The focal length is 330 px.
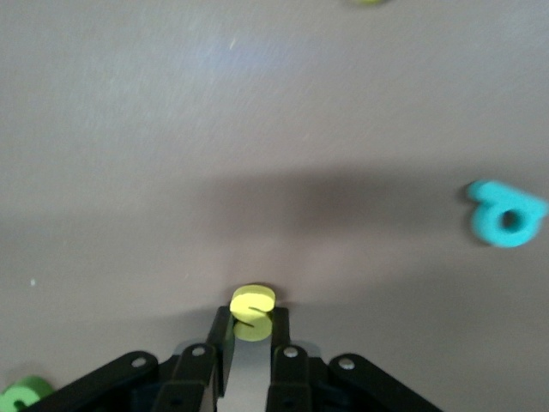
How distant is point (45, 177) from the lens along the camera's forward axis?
0.508 feet

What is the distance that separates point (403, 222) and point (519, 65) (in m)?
0.082

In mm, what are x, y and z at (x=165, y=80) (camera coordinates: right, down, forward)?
(-49, -56, 144)

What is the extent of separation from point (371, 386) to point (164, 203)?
0.114m

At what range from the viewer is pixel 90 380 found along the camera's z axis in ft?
0.333

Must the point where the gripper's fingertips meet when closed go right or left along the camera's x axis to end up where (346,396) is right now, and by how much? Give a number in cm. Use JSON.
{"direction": "right", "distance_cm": 3.3}

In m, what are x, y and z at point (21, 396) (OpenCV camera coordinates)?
(-0.133, 0.099, 0.172)

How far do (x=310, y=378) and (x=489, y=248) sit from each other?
109 mm

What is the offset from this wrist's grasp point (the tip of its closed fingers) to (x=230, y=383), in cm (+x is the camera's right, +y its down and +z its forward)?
(-1.4, 3.4, 1.3)

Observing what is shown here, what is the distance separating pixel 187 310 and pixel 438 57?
0.165m

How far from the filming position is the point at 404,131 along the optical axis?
14.7cm

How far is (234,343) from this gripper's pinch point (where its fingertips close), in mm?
14

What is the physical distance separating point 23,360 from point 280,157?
0.573ft

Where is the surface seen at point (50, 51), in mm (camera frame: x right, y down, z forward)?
(-98, -68, 143)

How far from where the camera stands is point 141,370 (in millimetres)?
106

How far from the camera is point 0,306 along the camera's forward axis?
170mm

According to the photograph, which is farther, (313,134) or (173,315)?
(173,315)

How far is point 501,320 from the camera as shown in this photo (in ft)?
0.541

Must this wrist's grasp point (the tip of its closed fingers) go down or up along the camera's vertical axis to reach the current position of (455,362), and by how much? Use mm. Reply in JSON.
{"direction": "down", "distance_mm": 21}

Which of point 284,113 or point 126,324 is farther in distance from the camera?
point 126,324

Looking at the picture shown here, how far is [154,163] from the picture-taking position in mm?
152

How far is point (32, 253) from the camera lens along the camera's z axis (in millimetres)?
163

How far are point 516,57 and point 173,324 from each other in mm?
200

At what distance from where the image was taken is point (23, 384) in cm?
17.4
